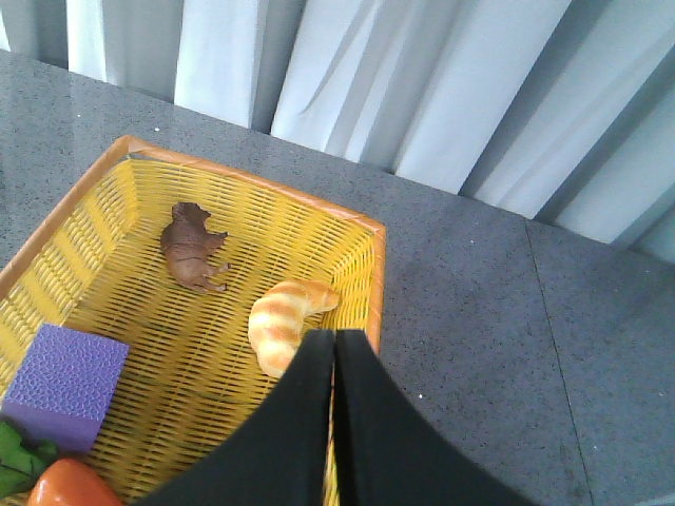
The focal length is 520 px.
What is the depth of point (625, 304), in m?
0.700
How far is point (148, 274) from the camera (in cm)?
48.9
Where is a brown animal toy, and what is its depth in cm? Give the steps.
Pixel: (186, 241)
Opposite edges: (192, 203), (197, 290)
Size in the image = sqrt((197 - 192)**2 + (290 - 203)**2) = 87 px
Actual size ~ 8.7 cm
Distance from the camera = focal length * actual size / size in the image = 520 * 8.7 / 87 = 52.0 cm
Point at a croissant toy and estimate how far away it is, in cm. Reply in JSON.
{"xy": [280, 311], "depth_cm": 46.1}
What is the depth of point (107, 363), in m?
0.364
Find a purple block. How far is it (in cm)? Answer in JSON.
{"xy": [61, 389], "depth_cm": 33.9}
